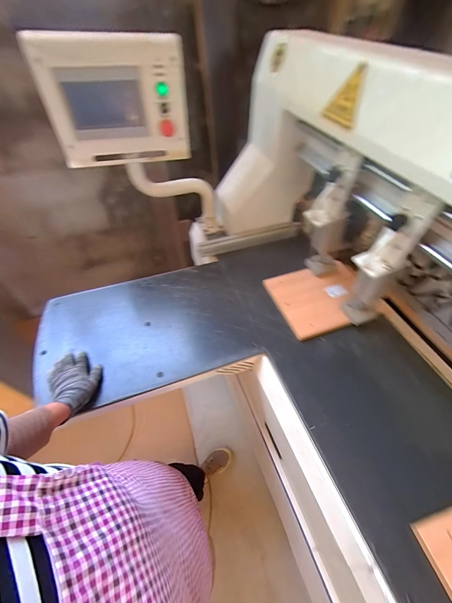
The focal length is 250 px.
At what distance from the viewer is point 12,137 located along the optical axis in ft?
3.326

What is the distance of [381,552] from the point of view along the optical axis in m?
0.455

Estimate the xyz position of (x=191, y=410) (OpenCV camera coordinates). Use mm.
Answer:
(-187, 603, 1372)

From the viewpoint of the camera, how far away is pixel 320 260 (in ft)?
2.894

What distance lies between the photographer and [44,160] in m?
1.127

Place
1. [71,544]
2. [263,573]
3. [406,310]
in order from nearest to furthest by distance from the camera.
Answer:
1. [71,544]
2. [263,573]
3. [406,310]

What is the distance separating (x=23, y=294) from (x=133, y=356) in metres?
1.186

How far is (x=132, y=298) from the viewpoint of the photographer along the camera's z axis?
82.0 cm

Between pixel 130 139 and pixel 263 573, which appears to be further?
pixel 263 573

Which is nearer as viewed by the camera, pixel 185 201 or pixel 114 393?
pixel 114 393

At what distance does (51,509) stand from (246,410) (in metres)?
1.244

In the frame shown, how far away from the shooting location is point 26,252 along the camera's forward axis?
1.372m

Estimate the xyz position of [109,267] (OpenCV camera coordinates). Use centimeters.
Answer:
(-74.6, -21.5, 161.6)

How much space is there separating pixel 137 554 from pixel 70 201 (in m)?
1.511

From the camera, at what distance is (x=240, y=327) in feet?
2.478

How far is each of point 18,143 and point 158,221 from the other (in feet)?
2.272

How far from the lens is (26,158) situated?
1.096 metres

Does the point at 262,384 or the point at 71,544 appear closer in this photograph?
the point at 71,544

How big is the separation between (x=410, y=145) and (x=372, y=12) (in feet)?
4.171

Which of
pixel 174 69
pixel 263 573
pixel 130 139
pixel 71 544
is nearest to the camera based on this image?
pixel 71 544

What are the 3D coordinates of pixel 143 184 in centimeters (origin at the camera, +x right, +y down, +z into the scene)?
(-28.4, -40.2, 88.4)

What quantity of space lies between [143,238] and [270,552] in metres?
1.770

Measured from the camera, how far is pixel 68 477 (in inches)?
9.06
